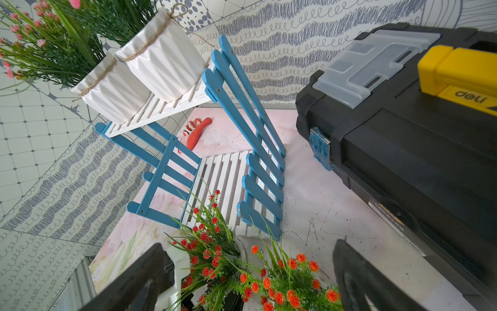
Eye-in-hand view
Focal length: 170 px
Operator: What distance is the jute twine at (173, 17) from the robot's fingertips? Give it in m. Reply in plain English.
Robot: Measured at the fingertips, my distance to the jute twine at (173, 17) is 0.268 metres.
